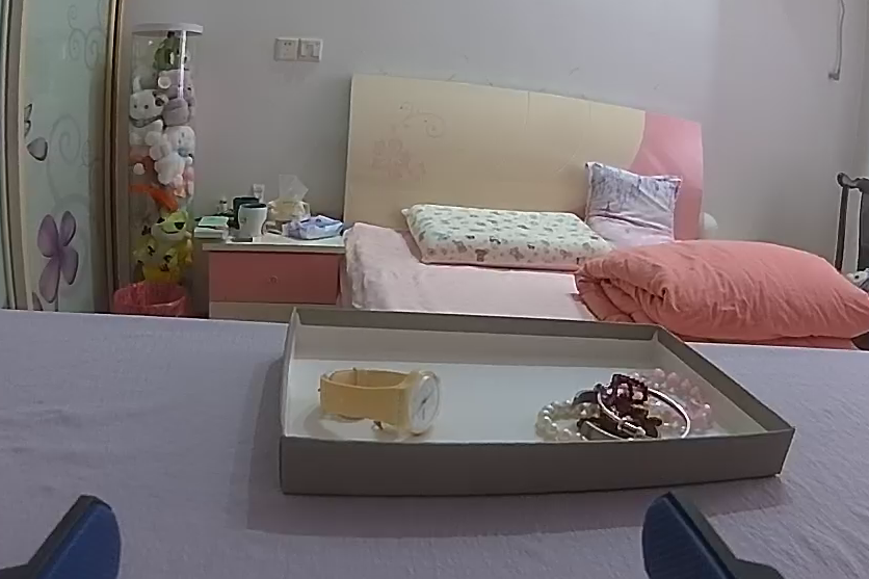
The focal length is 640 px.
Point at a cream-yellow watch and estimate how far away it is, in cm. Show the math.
Pixel: (379, 397)
Endpoints: (319, 398), (438, 404)
Size in pixels = √((438 − 319)² + (404 − 398)²) = 119 px
Physical size ≈ 7.4 cm
Depth = focal length × physical size ÷ size in pixels = 640 × 7.4 ÷ 119 = 39.8 cm
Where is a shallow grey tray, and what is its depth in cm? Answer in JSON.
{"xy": [531, 465], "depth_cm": 33.1}
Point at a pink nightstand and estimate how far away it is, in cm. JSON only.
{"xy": [272, 270], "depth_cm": 205.0}
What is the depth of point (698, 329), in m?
1.28
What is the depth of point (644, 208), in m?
2.29
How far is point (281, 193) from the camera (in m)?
2.19
